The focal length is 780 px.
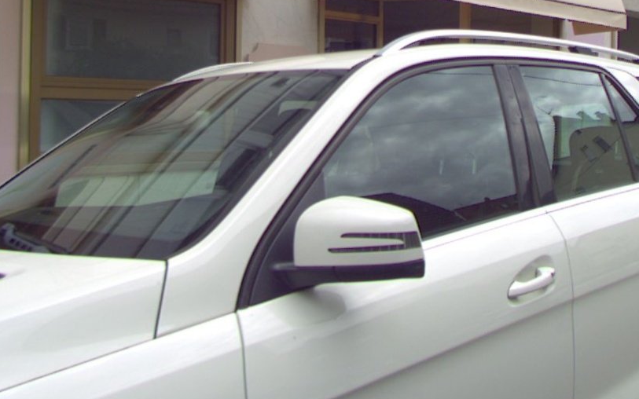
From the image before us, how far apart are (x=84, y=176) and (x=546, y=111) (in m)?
1.59

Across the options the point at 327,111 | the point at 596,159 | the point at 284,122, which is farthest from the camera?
the point at 596,159

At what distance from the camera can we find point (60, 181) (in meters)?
2.88

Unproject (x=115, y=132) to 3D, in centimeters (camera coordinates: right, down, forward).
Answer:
(-78, -25, 302)

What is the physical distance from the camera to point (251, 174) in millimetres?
3378

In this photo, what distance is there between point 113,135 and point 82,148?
19 centimetres

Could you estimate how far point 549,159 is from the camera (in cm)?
330

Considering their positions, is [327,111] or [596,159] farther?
[596,159]

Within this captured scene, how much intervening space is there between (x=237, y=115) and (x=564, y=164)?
5.21 feet

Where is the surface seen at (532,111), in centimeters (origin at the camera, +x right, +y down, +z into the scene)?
(66, -26, 240)

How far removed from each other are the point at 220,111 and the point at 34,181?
36.8 inches

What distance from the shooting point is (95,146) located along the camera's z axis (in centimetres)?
291

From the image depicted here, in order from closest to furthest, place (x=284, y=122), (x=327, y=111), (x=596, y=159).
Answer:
(x=327, y=111) < (x=284, y=122) < (x=596, y=159)

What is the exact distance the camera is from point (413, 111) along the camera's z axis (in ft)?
7.33

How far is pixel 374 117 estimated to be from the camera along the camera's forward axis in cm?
198

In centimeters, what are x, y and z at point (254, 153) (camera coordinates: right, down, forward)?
(-28, -20, 339)

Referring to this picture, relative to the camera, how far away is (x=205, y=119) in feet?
7.84

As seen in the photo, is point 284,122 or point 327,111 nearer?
point 327,111

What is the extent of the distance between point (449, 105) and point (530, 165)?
1.21 m

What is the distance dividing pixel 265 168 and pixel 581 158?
1349mm

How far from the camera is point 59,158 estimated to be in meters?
2.86

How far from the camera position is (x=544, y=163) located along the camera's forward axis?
10.9 feet
